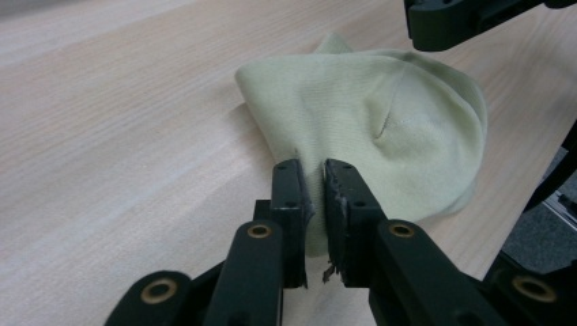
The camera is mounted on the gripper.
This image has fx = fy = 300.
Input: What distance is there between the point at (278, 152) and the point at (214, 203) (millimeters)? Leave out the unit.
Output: 31
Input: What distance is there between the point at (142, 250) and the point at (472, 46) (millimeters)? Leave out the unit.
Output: 224
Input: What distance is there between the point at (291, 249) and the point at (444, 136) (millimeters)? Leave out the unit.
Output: 83
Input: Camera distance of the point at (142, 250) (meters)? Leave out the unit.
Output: 0.098
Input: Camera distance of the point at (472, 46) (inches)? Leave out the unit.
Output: 7.7
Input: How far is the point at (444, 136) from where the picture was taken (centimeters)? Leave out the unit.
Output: 11.9
